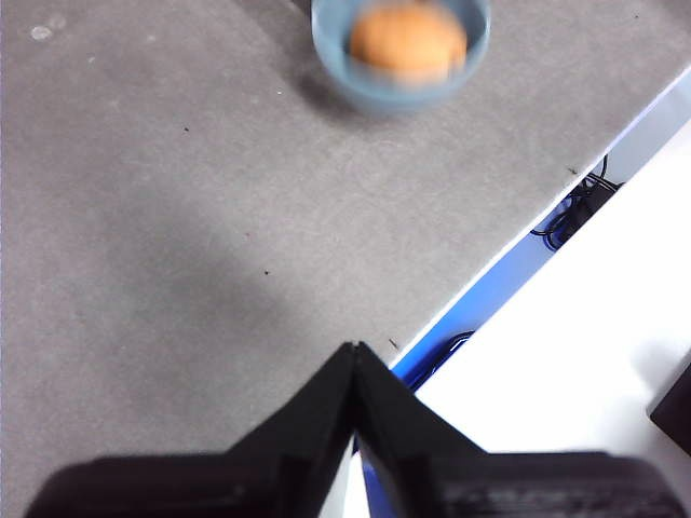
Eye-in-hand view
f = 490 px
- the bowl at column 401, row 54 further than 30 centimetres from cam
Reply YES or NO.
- YES
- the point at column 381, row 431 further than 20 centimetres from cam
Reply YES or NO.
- NO
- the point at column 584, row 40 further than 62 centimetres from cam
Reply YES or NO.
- NO
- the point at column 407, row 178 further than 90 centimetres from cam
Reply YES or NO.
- NO
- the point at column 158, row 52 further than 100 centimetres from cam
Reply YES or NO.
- NO
